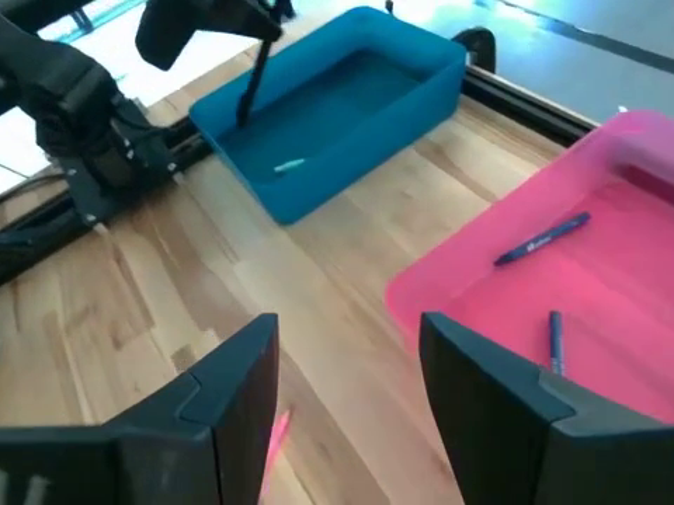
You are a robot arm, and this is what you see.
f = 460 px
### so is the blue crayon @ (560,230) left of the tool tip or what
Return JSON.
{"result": false}

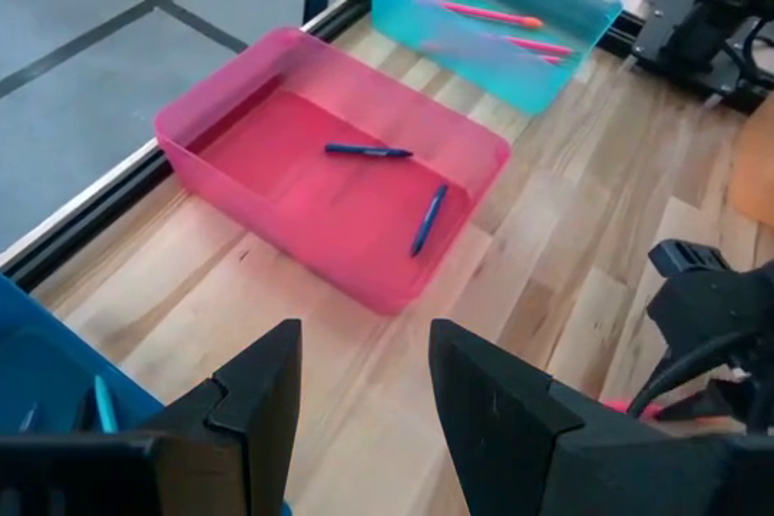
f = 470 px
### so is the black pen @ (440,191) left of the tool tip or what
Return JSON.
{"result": false}

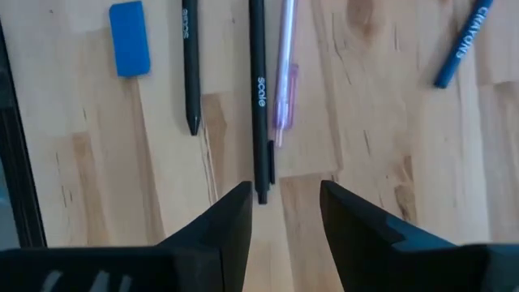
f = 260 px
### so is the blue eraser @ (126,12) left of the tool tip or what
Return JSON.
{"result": true}

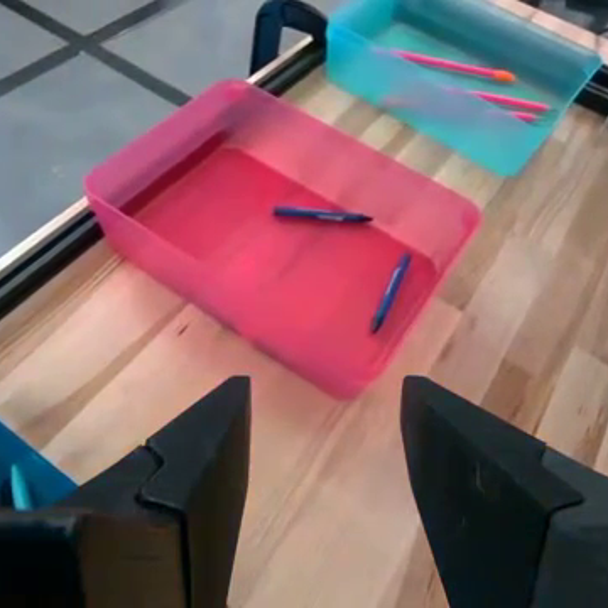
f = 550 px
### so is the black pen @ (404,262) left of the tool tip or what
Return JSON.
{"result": false}

